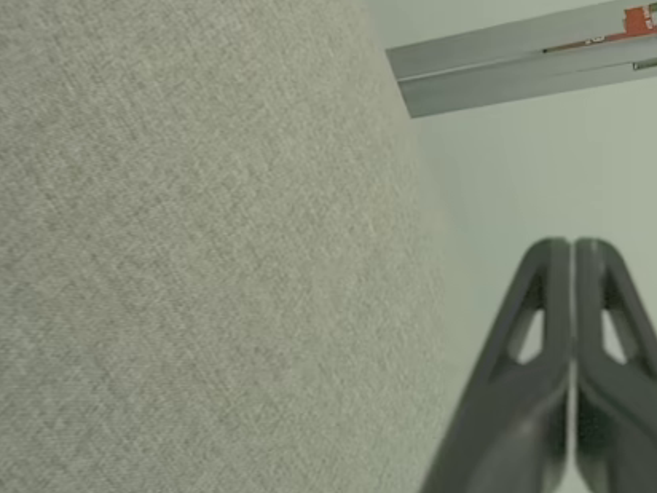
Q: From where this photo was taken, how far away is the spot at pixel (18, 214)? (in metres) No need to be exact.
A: Depth: 0.20 m.
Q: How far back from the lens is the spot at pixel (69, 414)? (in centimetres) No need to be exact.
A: About 20 cm.
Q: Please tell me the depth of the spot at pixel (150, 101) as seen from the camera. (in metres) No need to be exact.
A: I'd estimate 0.24 m.
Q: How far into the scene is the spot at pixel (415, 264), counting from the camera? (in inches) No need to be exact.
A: I'd say 15 in.
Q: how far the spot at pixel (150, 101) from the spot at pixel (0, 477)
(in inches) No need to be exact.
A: roughly 4 in
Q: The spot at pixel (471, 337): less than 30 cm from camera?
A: No.
